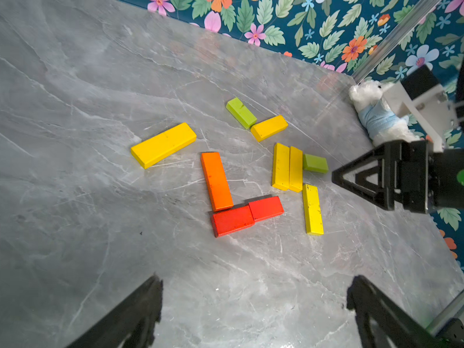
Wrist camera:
Camera-to-slanted yellow block at x=280, y=168 range (millimetres)? Answer in a sentence.
Its depth is about 371 mm.
In the left-right direction, how far is the slanted yellow block at x=280, y=168 from the fingers (millimetres)? Tell me briefly.
Roughly 38 mm to the right.
